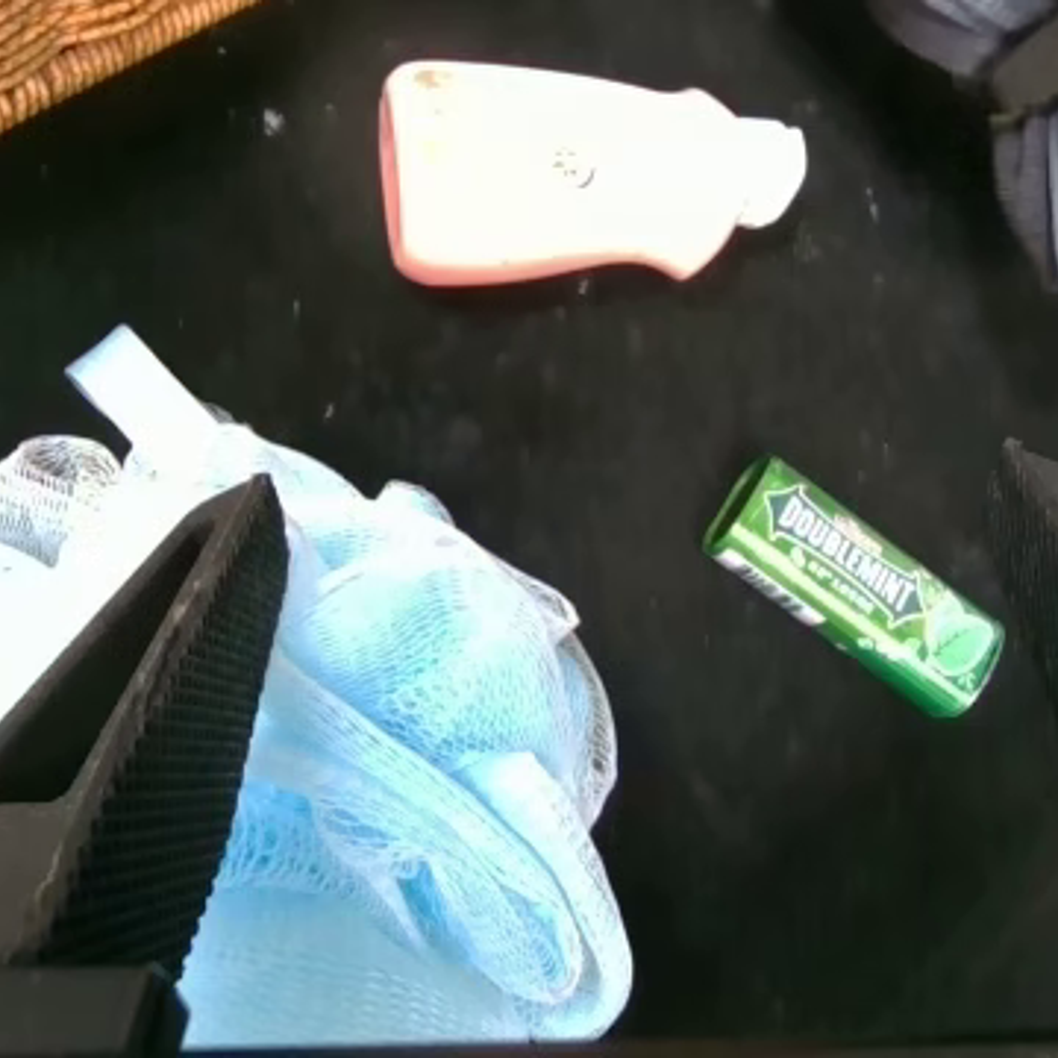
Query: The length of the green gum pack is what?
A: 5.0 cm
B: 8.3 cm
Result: B: 8.3 cm
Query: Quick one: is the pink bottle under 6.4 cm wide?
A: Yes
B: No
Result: A: Yes
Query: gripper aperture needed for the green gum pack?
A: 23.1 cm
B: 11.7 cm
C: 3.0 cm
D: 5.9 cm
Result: C: 3.0 cm
